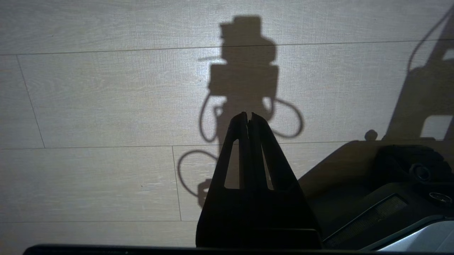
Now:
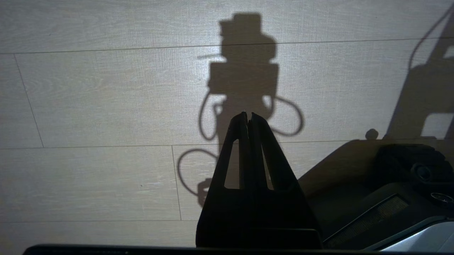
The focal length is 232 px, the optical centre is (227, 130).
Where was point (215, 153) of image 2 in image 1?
[215, 154]
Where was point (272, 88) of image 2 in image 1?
[272, 89]
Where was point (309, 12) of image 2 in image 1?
[308, 14]
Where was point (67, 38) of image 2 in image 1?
[69, 39]
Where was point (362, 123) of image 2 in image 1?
[361, 124]
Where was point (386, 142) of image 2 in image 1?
[385, 143]
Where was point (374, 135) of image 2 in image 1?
[373, 136]
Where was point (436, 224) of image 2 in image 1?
[434, 223]
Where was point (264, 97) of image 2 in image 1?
[264, 99]
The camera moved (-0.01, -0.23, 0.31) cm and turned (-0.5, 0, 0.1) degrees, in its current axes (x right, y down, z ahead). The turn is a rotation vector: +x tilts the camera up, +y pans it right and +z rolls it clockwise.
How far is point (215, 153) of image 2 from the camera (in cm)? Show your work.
Same point in image 1: (215, 154)
Lens distortion: small
Corrected for the turn = (215, 154) rotated by (0.5, 0, -0.1) degrees = (215, 152)
Shift in y = 152 - 153 = -1 px, too small to triangulate
Depth ≈ 49.2 cm
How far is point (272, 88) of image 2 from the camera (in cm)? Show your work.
Same point in image 1: (272, 89)
Lens distortion: small
Corrected for the turn = (272, 89) rotated by (0.5, 0, -0.1) degrees = (272, 87)
Shift in y = 87 - 88 = -1 px, too small to triangulate
Depth ≈ 44.8 cm
